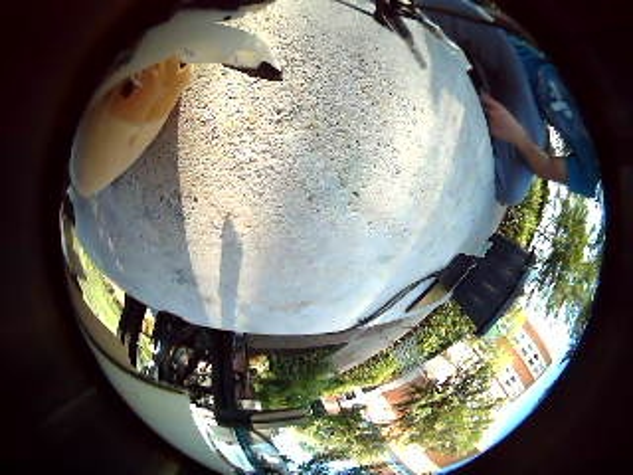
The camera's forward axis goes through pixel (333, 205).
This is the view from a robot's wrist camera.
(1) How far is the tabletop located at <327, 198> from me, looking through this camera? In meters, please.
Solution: Looks like 0.131 meters.
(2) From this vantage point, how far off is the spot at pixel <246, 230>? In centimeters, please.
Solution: About 11.8 centimeters.
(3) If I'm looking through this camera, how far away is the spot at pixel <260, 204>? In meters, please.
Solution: About 0.113 meters from the camera.
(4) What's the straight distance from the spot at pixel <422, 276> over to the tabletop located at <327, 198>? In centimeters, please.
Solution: It's about 31.3 centimeters.
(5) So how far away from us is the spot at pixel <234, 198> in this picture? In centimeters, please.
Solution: The depth is 10.3 centimeters.
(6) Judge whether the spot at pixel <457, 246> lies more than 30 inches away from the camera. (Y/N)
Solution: N
